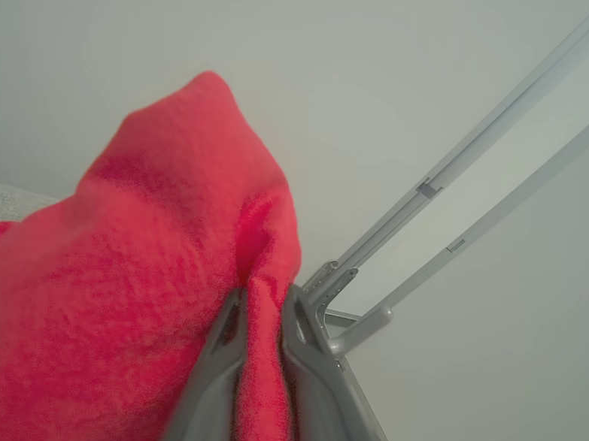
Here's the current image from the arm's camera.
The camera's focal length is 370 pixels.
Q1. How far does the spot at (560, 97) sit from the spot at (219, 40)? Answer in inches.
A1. About 23.3 in apart.

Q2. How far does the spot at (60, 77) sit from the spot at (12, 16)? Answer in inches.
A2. About 2.9 in apart.

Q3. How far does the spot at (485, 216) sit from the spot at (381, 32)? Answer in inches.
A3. About 15.2 in apart.

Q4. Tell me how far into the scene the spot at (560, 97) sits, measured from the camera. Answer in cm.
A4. About 70.2 cm from the camera.

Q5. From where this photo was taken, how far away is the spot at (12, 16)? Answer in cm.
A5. Depth: 39.3 cm.

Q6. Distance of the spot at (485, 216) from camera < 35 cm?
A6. No.

